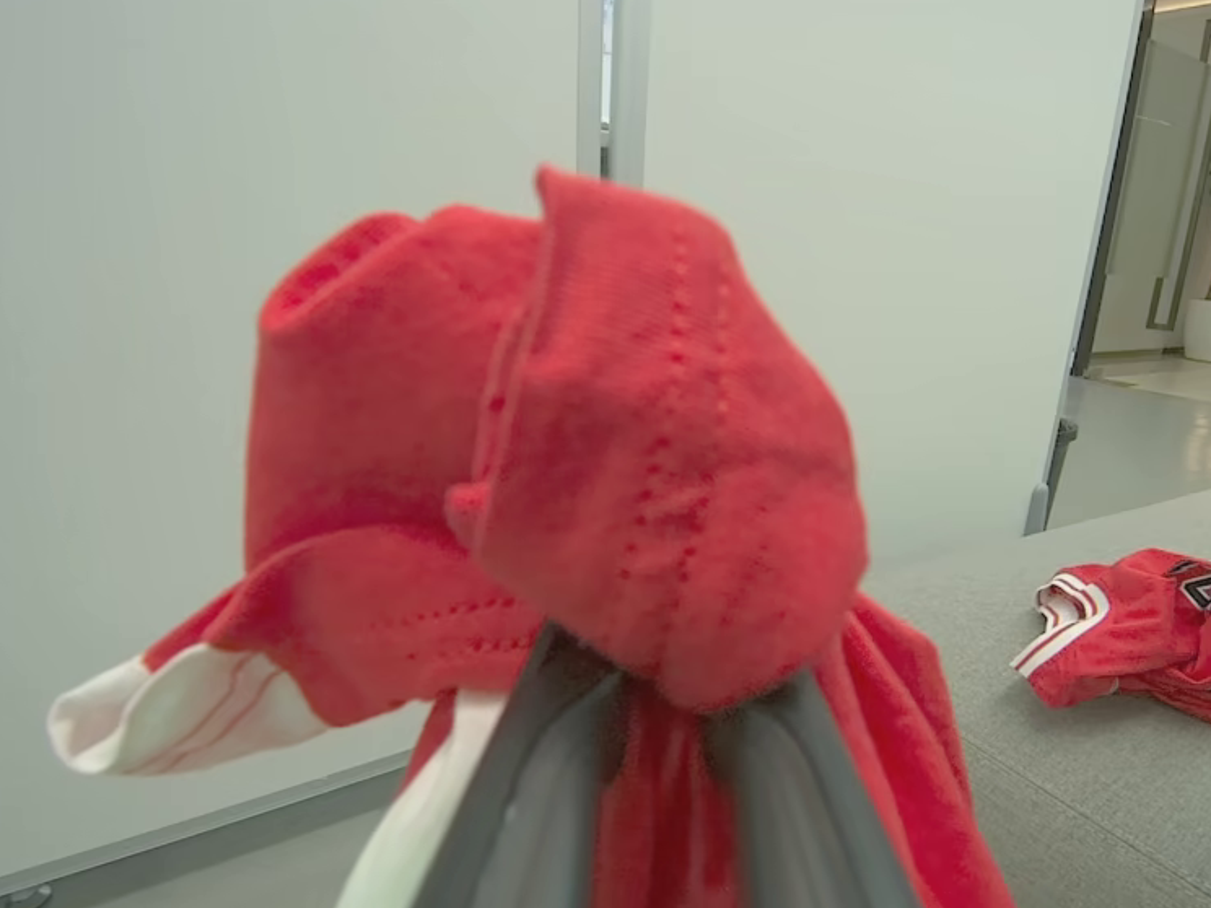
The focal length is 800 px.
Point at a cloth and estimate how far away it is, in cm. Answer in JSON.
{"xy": [1171, 627], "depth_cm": 50.6}
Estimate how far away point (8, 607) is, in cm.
64.6
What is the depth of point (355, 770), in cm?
87.6
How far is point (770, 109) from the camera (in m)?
0.945
